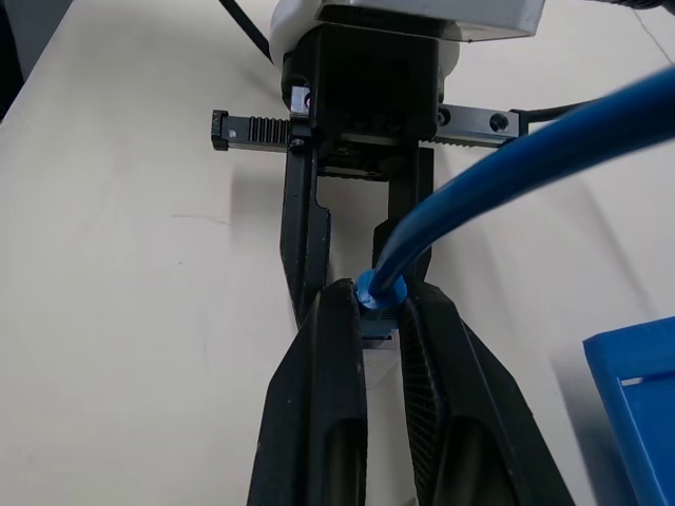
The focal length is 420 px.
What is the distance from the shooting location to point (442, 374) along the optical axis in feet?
0.213

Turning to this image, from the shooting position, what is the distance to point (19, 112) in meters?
0.196

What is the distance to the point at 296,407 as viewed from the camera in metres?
0.063

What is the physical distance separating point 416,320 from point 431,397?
16 millimetres

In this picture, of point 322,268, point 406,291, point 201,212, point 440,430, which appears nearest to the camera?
point 440,430

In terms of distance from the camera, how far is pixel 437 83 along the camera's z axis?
0.121m

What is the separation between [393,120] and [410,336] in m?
0.069

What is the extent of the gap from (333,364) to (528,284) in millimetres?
158

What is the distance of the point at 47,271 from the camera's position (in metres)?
0.162

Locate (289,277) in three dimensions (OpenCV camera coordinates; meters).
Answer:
(-0.013, 0.008, 0.130)

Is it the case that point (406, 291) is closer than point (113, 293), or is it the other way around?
point (406, 291)

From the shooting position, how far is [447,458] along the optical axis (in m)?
0.062

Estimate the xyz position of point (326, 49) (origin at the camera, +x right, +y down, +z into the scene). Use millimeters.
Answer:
(-2, -57, 117)

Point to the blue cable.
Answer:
(506, 174)

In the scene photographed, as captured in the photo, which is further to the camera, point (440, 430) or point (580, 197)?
point (580, 197)

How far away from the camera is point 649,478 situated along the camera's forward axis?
5.17 inches

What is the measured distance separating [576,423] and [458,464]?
0.134m

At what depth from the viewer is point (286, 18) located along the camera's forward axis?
0.380 feet
